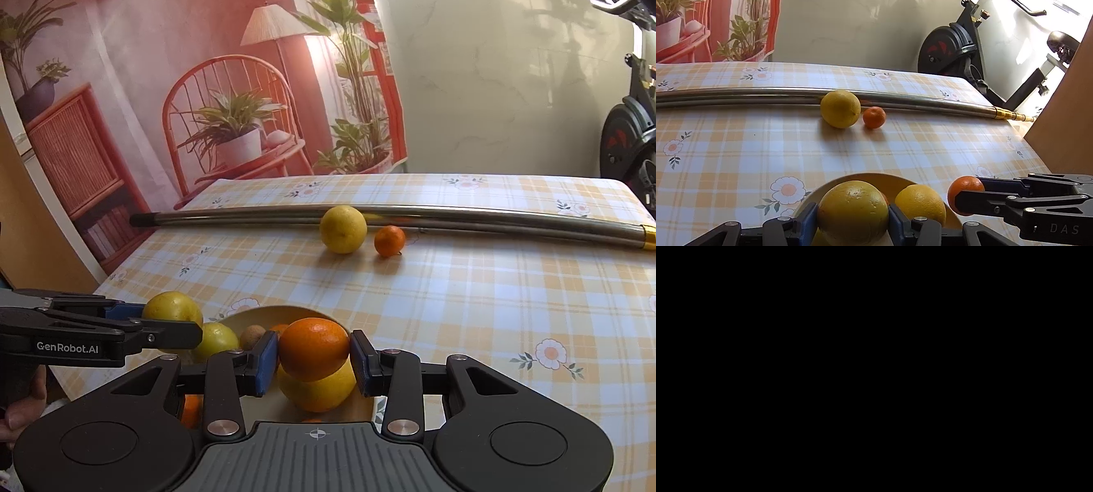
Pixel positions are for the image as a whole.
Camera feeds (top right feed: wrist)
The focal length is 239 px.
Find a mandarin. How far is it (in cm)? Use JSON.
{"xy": [875, 118], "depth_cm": 36.2}
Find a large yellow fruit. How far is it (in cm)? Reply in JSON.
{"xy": [852, 215], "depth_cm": 12.6}
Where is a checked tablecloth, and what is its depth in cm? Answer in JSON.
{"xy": [728, 152], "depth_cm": 28.0}
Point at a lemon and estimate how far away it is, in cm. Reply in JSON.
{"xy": [840, 108], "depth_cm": 32.8}
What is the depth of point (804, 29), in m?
1.269
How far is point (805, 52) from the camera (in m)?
1.380
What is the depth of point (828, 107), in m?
0.332
